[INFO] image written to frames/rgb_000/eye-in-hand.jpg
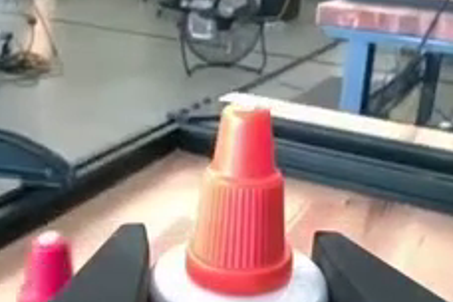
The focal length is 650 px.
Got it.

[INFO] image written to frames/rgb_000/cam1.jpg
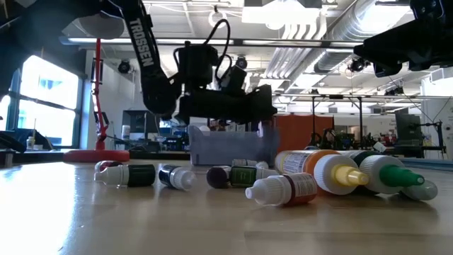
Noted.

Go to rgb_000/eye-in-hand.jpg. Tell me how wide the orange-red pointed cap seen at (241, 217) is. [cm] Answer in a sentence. The estimated width of the orange-red pointed cap seen at (241, 217) is 1.2 centimetres.
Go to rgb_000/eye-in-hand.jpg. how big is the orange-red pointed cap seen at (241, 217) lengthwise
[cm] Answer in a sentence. At its longest, the orange-red pointed cap seen at (241, 217) measures roughly 2.6 centimetres.
